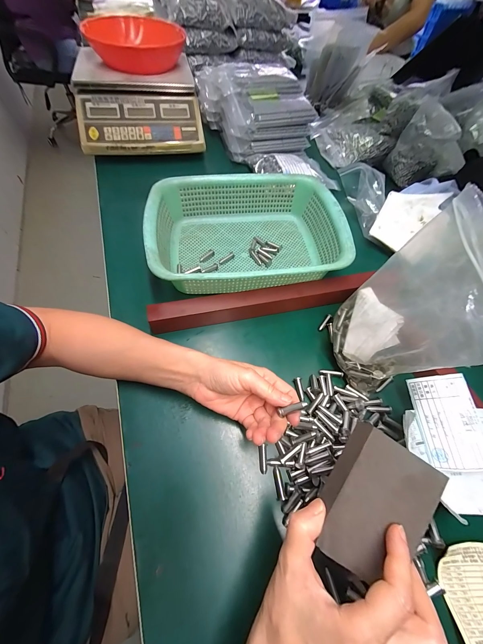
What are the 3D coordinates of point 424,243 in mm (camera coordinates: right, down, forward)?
(186, -80, 247)

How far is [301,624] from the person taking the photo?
0.160 m

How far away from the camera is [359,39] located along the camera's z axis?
663mm

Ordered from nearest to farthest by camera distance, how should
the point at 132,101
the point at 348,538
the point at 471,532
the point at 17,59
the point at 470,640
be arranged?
1. the point at 348,538
2. the point at 470,640
3. the point at 471,532
4. the point at 132,101
5. the point at 17,59

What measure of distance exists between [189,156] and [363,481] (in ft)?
2.153

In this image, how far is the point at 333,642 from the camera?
0.489 ft

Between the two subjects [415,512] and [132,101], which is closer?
[415,512]

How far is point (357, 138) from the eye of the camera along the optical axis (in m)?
0.584

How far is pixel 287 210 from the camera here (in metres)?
0.473

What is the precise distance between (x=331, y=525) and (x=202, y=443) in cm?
15.1

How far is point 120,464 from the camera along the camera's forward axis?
0.410m

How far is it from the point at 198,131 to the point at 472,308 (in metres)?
0.619

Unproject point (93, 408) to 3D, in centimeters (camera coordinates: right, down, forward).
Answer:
(-28.4, 16.5, 46.5)

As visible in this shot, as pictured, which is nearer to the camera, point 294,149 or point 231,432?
point 231,432

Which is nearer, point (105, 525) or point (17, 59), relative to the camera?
point (105, 525)

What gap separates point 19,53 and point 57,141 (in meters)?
0.519

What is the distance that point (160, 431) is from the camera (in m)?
0.285

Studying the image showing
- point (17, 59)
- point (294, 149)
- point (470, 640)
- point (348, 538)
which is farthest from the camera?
point (17, 59)

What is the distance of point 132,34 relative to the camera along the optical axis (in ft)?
1.918

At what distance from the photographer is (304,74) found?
2.555 ft

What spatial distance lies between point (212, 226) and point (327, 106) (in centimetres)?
60.8

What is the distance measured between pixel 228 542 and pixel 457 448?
0.862 ft

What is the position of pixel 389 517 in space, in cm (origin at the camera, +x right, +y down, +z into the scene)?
(11.3, 14.8, 18.4)
